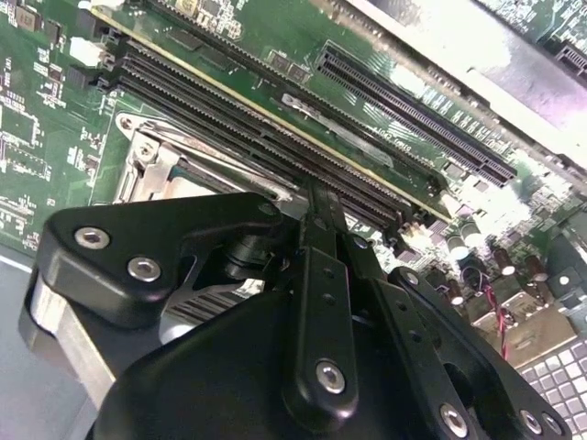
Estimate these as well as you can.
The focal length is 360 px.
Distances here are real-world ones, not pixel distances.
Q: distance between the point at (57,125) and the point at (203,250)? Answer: Approx. 12.0cm
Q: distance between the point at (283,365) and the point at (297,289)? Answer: Approx. 2.1cm
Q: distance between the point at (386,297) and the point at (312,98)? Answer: Approx. 8.5cm
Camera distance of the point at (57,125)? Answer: Approx. 16.5cm
